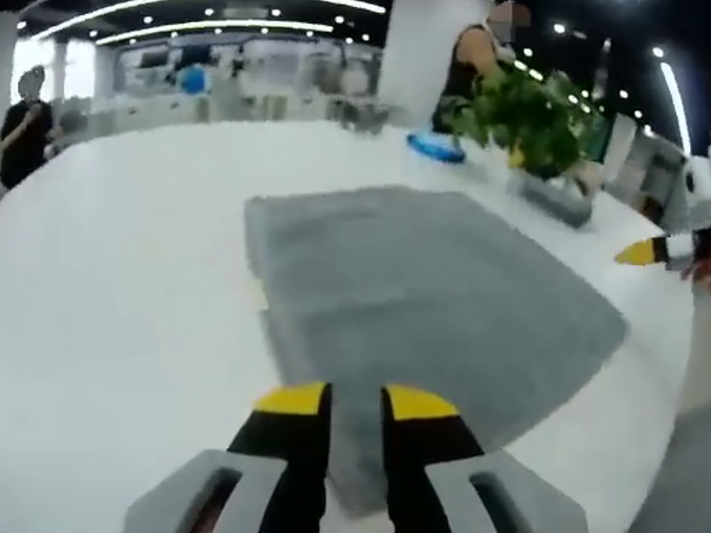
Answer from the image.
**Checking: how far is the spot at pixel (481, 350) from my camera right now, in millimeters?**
204 mm

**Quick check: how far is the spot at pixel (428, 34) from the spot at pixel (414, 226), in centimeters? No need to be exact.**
351 cm

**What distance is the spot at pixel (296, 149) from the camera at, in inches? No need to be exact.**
23 in

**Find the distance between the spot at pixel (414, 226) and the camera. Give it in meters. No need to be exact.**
0.36 m

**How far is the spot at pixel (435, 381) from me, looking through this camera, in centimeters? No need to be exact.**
18 cm

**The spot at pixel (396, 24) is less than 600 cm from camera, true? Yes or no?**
yes

